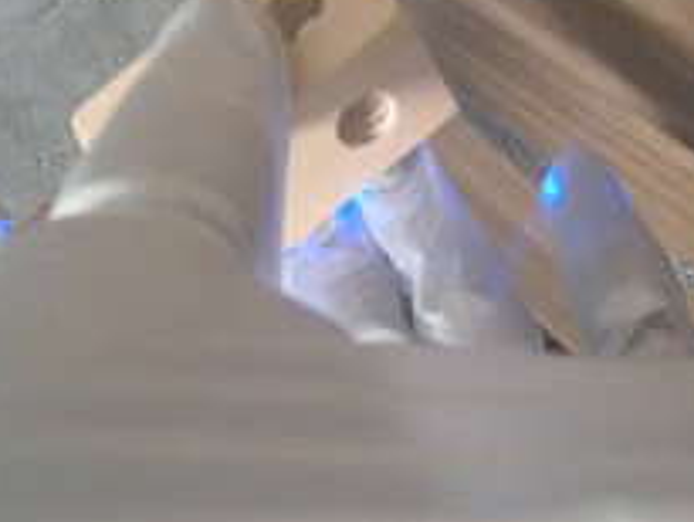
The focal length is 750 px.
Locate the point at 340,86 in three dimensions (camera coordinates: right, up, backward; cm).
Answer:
(0.0, 2.8, -14.0)

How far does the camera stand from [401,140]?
5.94 inches

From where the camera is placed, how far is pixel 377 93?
14.5 centimetres

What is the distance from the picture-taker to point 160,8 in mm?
816

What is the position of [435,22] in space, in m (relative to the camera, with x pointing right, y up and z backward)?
(0.040, 0.091, -0.325)

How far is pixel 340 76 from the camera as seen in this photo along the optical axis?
0.140 m

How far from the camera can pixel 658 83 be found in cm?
19.2

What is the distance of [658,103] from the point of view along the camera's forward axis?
199mm

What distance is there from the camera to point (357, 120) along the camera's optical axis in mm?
148

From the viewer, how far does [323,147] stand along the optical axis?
145 millimetres

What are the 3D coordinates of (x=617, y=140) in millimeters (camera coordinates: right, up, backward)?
(89, 36, -238)

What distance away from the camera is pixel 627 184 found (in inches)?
9.95
